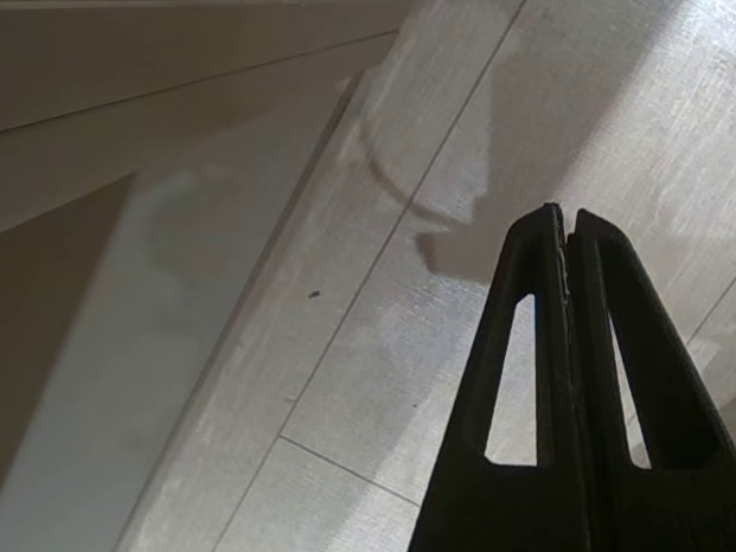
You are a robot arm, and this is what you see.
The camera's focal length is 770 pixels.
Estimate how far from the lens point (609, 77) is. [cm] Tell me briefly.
Depth: 41.9 centimeters.
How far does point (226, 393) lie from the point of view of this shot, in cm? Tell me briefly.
Estimated at 54.1 centimeters.
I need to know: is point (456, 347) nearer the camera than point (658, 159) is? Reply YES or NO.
NO
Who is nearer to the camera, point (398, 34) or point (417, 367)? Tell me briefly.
Point (398, 34), it seems.
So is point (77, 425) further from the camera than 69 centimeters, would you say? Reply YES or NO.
NO
